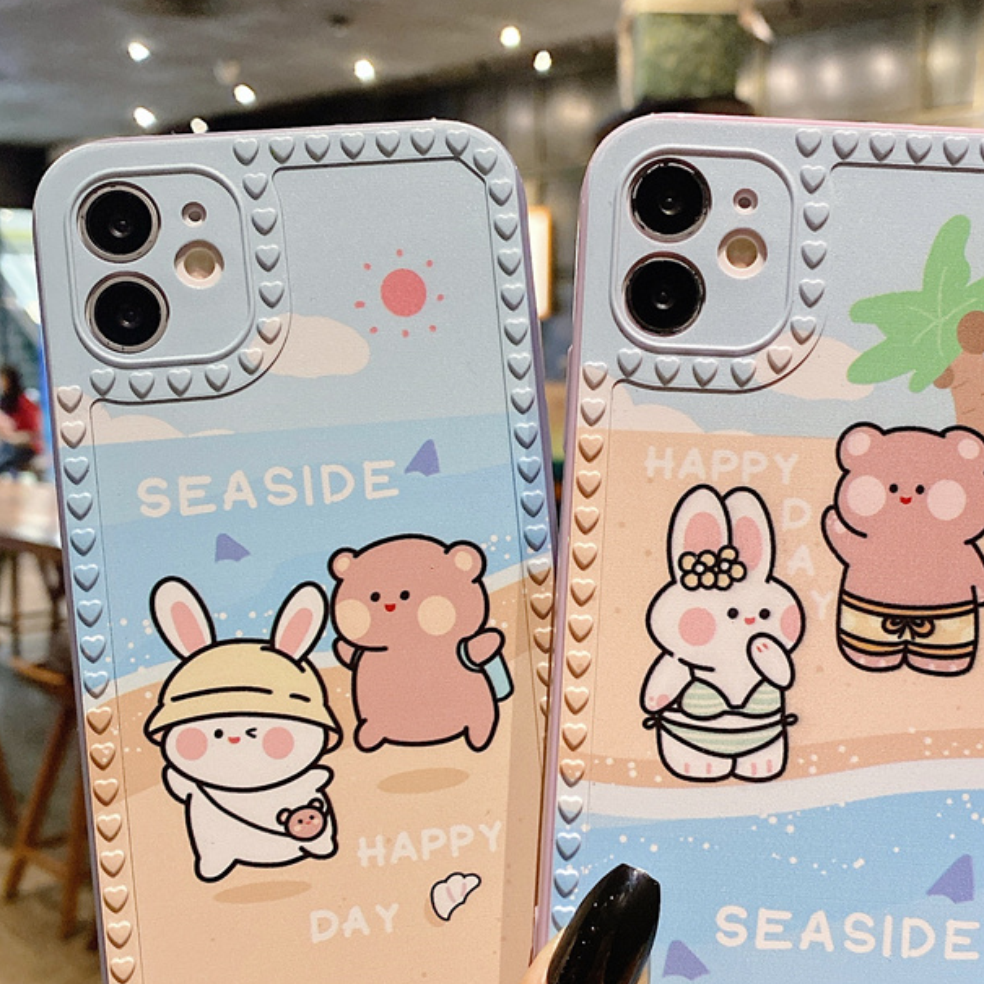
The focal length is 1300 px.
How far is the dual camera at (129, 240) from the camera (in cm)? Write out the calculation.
Edge pixels: (128, 181), (128, 353)
True size: about 2.8 cm
Size in the image = 353 - 181 = 172 px
Depth = focal length * true size / size in the image = 1300 * 2.8 / 172 = 21.2 cm
